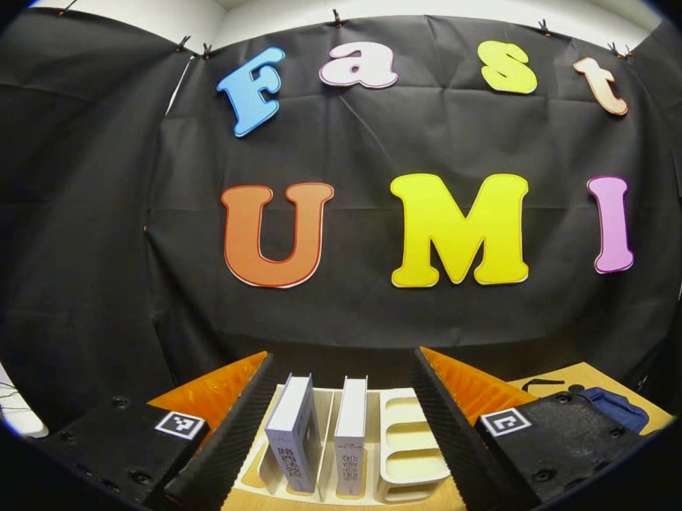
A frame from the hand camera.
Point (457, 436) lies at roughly 7 centimeters from the camera.
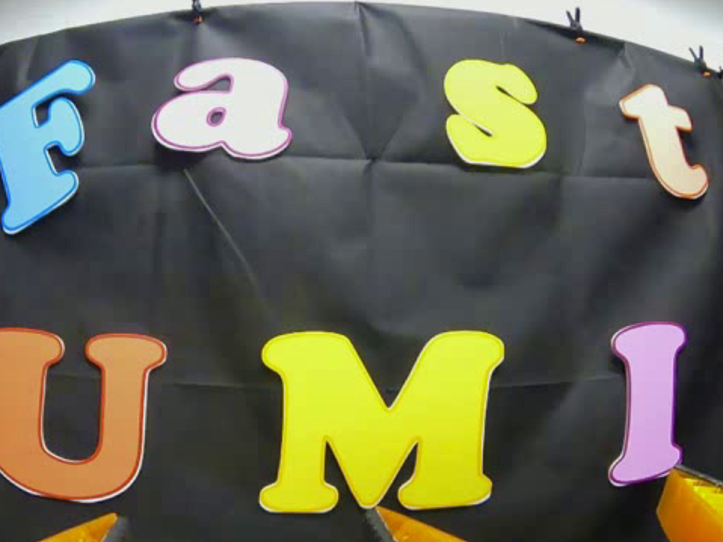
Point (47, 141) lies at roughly 69 centimeters from the camera.
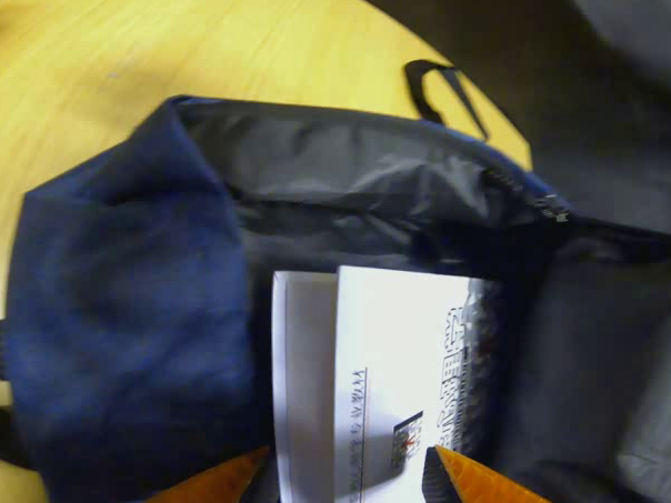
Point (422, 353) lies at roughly 13 centimeters from the camera.
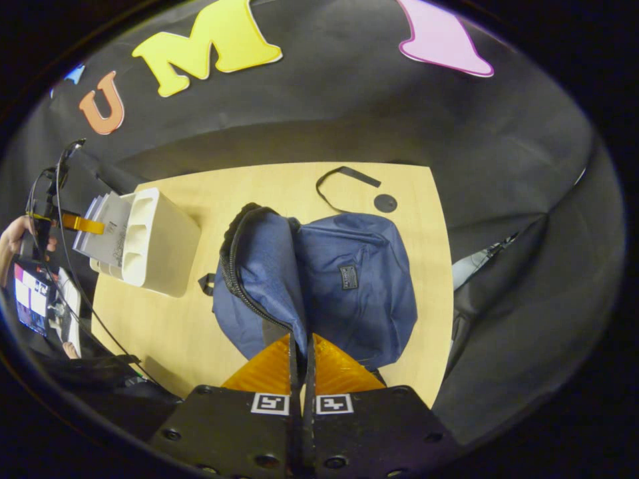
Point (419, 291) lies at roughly 38 centimeters from the camera.
